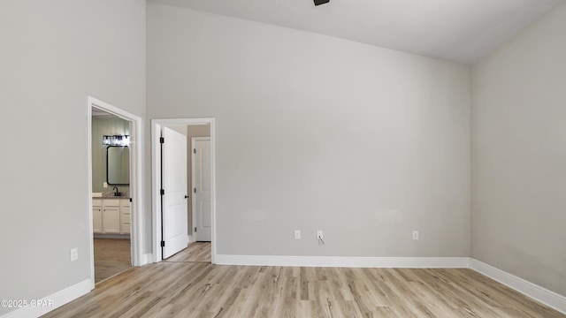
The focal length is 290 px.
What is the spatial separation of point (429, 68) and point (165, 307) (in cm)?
443

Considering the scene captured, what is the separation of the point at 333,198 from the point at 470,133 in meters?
2.13

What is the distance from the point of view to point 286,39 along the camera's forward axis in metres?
4.19

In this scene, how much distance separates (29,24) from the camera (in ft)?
8.20

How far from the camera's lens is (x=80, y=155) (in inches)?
121

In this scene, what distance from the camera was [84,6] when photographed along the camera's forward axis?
315cm

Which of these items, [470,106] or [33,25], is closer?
[33,25]

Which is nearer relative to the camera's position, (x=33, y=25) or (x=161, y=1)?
(x=33, y=25)

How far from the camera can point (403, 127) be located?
409 centimetres

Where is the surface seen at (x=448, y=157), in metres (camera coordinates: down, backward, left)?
(-0.02, -4.05, -2.34)

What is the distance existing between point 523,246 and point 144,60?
540 cm

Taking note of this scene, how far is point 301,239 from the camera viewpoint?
13.4 feet

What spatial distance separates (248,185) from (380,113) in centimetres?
217

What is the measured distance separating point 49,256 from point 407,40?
467cm

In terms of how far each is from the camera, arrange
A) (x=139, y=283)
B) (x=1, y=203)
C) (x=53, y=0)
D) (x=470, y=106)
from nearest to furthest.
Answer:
(x=1, y=203) → (x=53, y=0) → (x=139, y=283) → (x=470, y=106)

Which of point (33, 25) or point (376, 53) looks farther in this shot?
point (376, 53)

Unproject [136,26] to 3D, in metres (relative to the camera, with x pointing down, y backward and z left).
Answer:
(-1.89, -4.10, 2.09)

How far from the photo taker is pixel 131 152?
4137 millimetres

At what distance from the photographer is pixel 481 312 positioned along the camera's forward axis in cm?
268

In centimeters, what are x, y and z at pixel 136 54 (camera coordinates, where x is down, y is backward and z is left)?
(-150, -411, 209)

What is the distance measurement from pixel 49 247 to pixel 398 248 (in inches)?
160

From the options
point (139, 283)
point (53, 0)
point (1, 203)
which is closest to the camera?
point (1, 203)

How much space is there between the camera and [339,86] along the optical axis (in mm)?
4141
